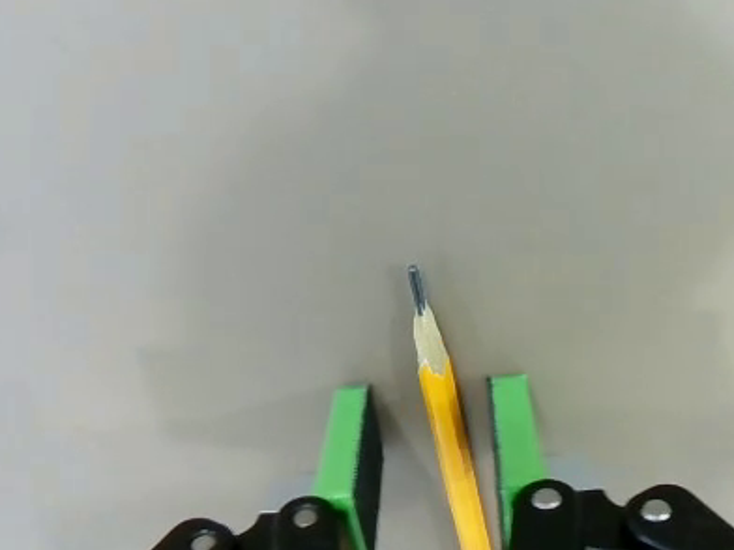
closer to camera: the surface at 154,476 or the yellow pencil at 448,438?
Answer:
the yellow pencil at 448,438
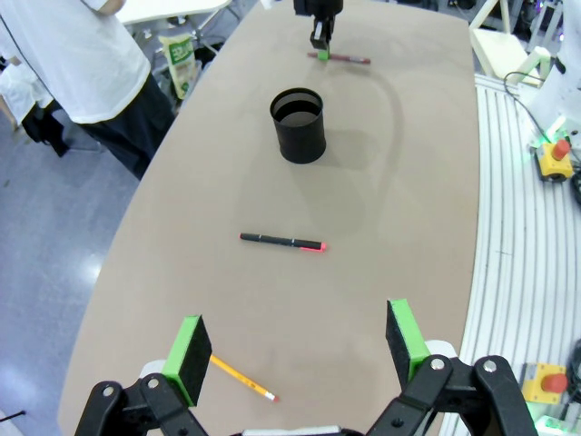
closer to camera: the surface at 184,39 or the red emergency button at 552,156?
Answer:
the red emergency button at 552,156
